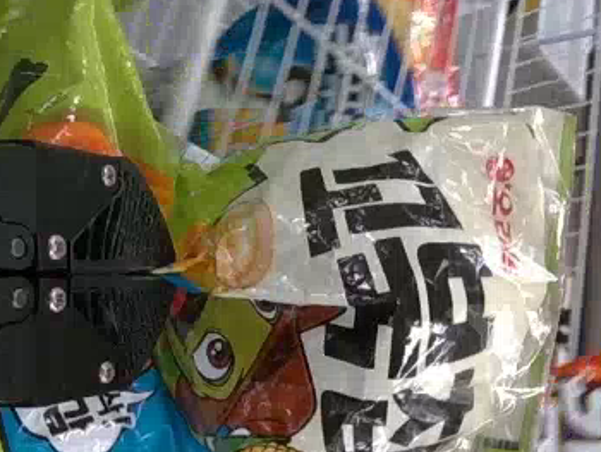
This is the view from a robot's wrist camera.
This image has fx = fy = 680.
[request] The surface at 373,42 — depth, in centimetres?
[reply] 51.6cm
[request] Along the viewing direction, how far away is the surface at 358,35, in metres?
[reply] 0.516m
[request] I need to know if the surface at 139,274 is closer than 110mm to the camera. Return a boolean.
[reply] false
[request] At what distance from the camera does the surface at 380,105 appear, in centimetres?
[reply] 50.4cm
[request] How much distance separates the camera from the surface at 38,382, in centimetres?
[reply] 13.5cm
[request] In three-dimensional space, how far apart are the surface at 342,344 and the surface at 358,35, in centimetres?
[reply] 37.8cm
